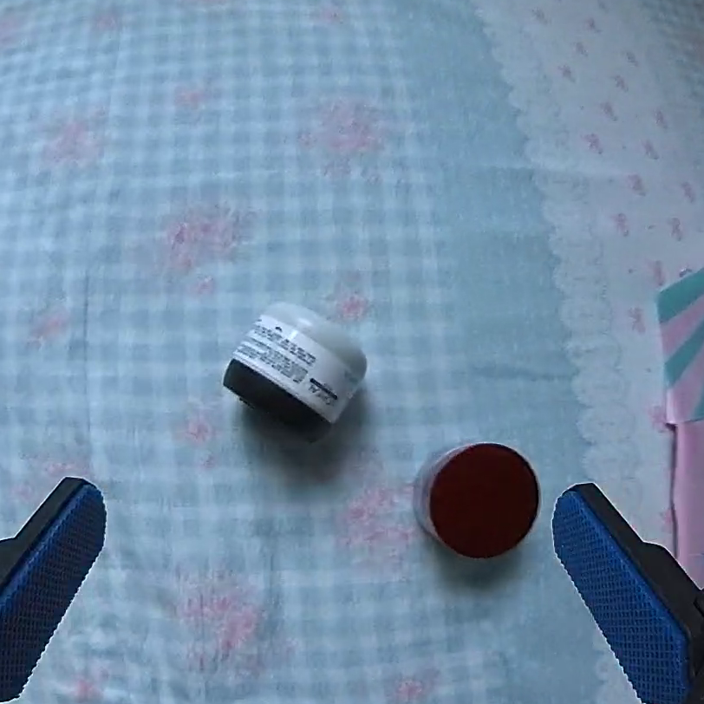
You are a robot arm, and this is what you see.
What's the white jar at pixel [296, 372]'s width?
Answer: about 2.0 inches
What's the range from the camera to the bedspread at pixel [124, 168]?
Answer: about 10.8 inches
How far away does the red-lidded jar at pixel [476, 513] sit from the point where this was shot?
Answer: about 8.2 inches
